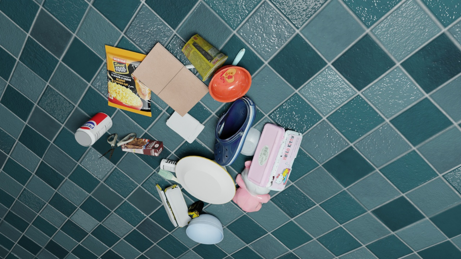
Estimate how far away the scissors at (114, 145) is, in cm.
117.9
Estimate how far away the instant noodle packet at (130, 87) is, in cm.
108.8
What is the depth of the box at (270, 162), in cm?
106.0
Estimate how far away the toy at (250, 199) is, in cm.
115.7
